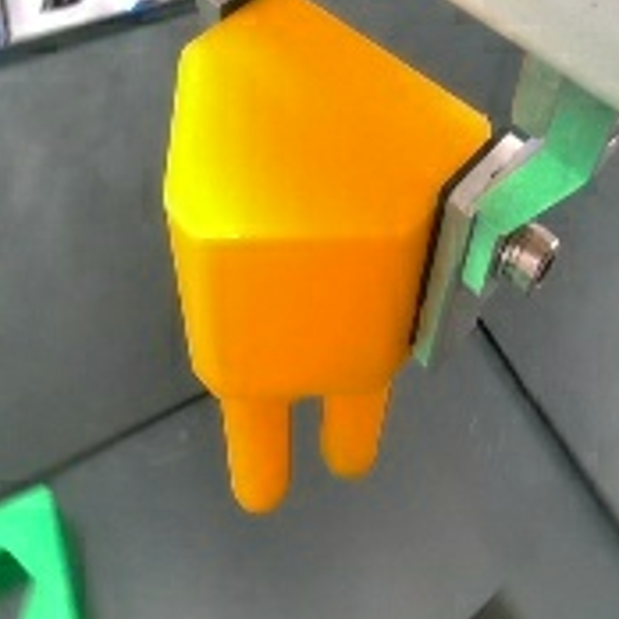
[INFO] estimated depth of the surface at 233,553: 39 cm
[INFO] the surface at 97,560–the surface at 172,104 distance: 25 cm
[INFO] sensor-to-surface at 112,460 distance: 41 cm
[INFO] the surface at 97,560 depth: 38 cm
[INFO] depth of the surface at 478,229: 11 cm
